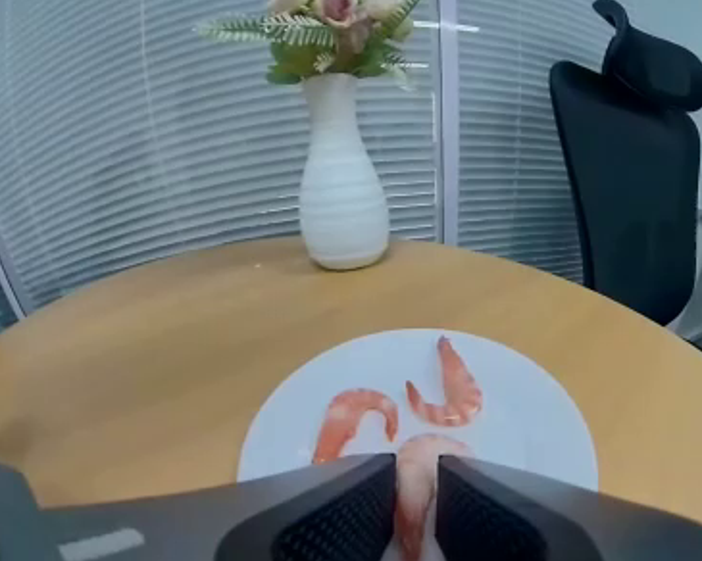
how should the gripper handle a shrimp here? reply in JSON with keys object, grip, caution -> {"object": "shrimp", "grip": "close gently around the thick middle of the body", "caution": "use low force so it isn't crushed and doesn't slip"}
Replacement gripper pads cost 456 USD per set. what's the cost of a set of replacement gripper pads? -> A set of replacement gripper pads costs 456 USD.
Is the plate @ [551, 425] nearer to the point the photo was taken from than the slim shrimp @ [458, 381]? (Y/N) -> Y
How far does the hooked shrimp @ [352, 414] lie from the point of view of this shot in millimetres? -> 131 mm
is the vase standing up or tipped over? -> The vase is standing upright on the table.
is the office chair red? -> No, the chair is black.
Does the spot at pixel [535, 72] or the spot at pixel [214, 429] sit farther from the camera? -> The spot at pixel [535, 72]
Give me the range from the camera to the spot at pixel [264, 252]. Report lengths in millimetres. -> 451 mm
